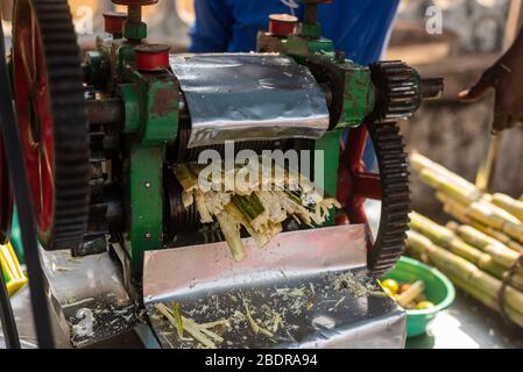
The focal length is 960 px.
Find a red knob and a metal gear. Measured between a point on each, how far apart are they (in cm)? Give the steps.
Red knob: pixel (152, 57), depth ≈ 96.8 cm
Metal gear: pixel (390, 198), depth ≈ 106.0 cm
Difference in the image plane ≈ 29.0 cm
Depth difference = 106.0 - 96.8 = 9.2 cm
Straight-line distance = √(difference in the image plane² + depth difference²) = √(29.0² + 9.2²) = 30.4 cm
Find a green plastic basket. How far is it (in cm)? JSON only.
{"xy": [432, 292], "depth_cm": 147.7}
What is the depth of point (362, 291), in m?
1.058
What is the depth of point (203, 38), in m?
1.739
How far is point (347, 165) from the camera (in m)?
1.163
